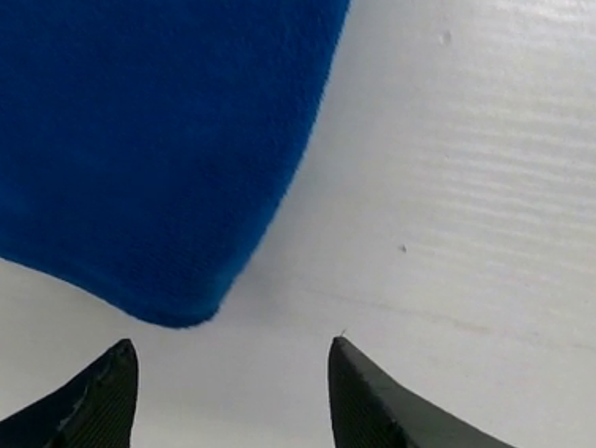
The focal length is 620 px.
Query: Of the spot at pixel (x=157, y=95) and the spot at pixel (x=279, y=285), which sits deeper in the scene?
A: the spot at pixel (x=279, y=285)
B: the spot at pixel (x=157, y=95)
Result: A
Query: How far is the spot at pixel (x=279, y=285) from the spot at pixel (x=32, y=318)?
A: 8.8 centimetres
B: 16.9 centimetres
Result: A
Query: what is the distance from camera to the spot at pixel (x=32, y=318) minus the distance to the spot at pixel (x=280, y=45)
A: 12.3 centimetres
B: 2.5 centimetres
C: 5.6 centimetres
Result: C
Query: Could you estimate how far the spot at pixel (x=508, y=7) is from the camera?
A: 14.4 centimetres
B: 26.3 centimetres
Result: A
Query: How far back from the lens is the spot at pixel (x=263, y=415)?
A: 112.2 centimetres
B: 64.1 centimetres
C: 36.7 centimetres
D: 21.0 centimetres
Result: D
Query: Estimate depth: the spot at pixel (x=536, y=333).
A: 91.6 centimetres
B: 18.2 centimetres
C: 31.2 centimetres
D: 53.4 centimetres
Result: B
Query: What's the distance between the spot at pixel (x=280, y=45) and the spot at pixel (x=263, y=415)?
A: 19.8 centimetres
B: 12.6 centimetres
Result: B
